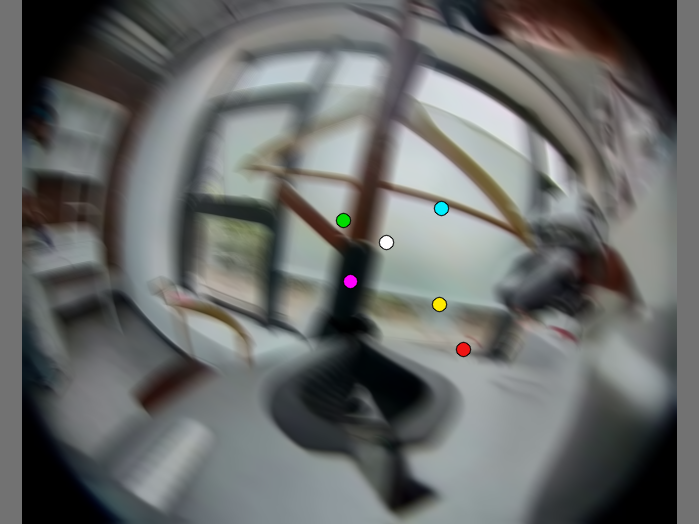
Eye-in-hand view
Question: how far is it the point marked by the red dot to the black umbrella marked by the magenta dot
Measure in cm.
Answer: 119.7

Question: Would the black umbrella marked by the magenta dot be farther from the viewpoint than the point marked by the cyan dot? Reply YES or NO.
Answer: NO.

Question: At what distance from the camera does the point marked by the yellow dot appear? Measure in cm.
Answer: 95.4

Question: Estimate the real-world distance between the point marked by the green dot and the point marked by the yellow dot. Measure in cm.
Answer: 84.0

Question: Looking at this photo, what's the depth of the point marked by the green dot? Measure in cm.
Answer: 85.8

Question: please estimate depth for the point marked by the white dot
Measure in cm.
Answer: 86.1

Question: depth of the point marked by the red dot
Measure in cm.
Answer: 83.6

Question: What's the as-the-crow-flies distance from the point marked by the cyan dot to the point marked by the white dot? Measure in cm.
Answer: 39.0

